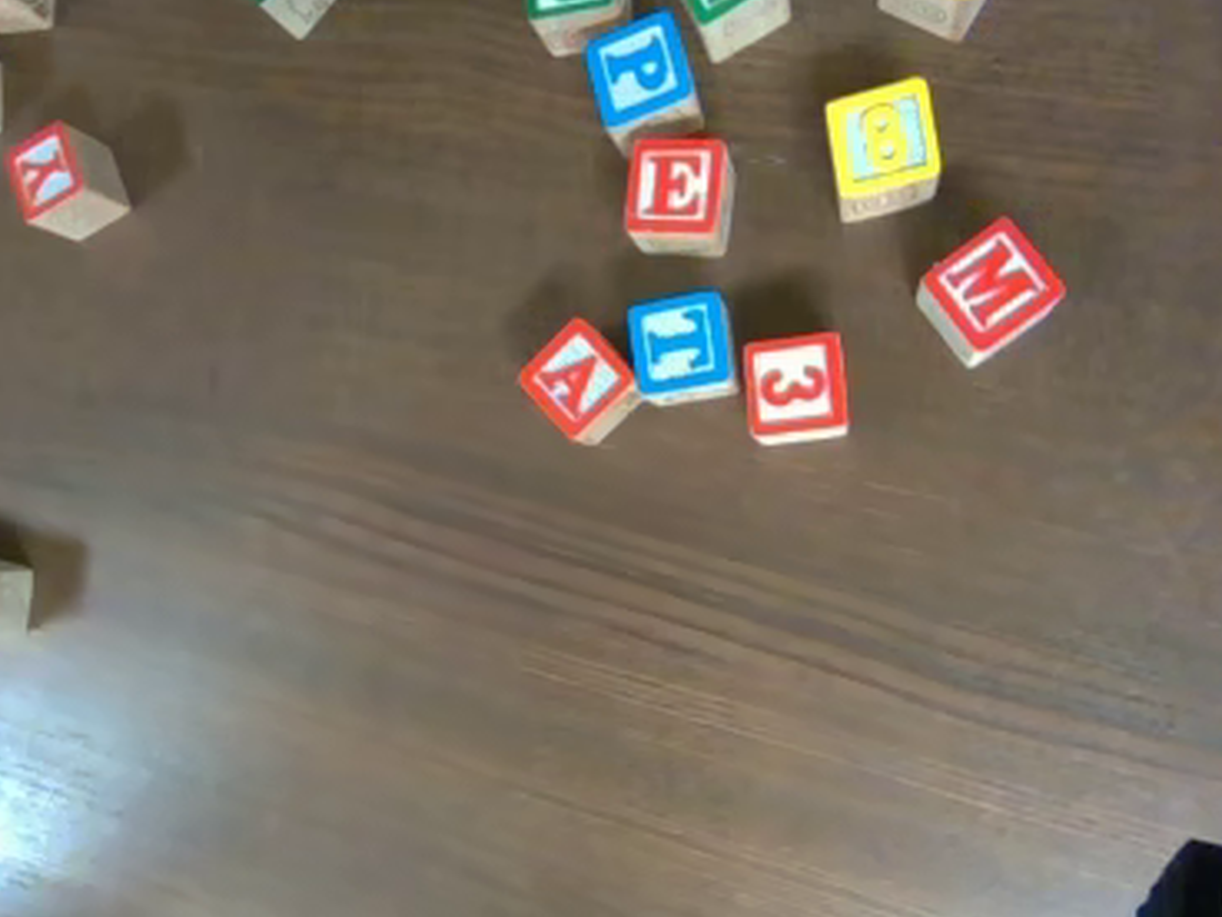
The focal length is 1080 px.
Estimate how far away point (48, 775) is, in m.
0.475
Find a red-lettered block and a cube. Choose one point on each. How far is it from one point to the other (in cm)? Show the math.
Red-lettered block: pixel (791, 367), depth ≈ 34.3 cm
Cube: pixel (991, 290), depth ≈ 32.4 cm
Offset across the image ≈ 5.9 cm
Depth offset = 34.3 - 32.4 = 1.9 cm
Total distance = √(offset across the image² + depth offset²) = √(5.9² + 1.9²) = 6.2 cm
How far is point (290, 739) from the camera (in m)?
0.438
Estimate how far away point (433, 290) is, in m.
0.410
